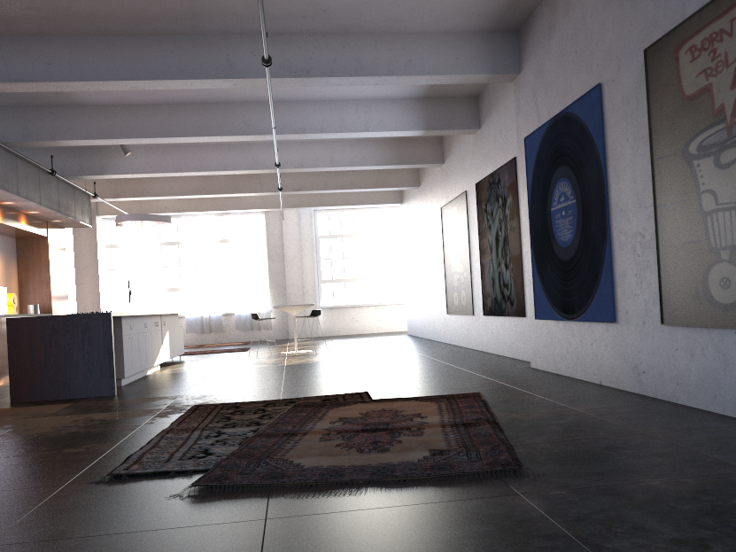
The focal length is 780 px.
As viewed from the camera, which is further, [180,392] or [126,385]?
[126,385]

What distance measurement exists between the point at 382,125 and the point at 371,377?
4.32 m

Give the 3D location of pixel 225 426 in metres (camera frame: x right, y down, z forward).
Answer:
(-1.06, 1.13, 5.90)

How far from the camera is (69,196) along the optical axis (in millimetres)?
14255

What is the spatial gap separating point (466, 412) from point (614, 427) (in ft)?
4.00

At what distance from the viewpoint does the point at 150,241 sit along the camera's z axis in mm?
22742

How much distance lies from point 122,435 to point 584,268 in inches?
172

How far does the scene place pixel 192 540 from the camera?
3067 millimetres

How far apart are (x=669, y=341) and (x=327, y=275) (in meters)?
18.0

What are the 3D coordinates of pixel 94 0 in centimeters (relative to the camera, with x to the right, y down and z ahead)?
(-265, -266, 779)

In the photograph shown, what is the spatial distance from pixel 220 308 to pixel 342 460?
18.9 meters

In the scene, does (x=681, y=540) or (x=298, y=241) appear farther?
(x=298, y=241)

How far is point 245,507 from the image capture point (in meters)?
3.52

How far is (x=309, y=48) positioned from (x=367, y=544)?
7.10 metres

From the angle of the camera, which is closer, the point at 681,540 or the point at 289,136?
the point at 681,540

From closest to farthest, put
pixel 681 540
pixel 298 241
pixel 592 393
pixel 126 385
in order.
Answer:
pixel 681 540, pixel 592 393, pixel 126 385, pixel 298 241

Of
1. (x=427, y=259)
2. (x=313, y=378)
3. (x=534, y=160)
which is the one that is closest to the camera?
(x=534, y=160)

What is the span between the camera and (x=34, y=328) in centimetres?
909

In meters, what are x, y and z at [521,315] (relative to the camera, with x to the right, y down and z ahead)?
(2.05, 0.53, 10.38)

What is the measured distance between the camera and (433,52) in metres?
9.09

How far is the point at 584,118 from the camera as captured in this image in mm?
7248

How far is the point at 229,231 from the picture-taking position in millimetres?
23072

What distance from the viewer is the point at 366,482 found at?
377 cm
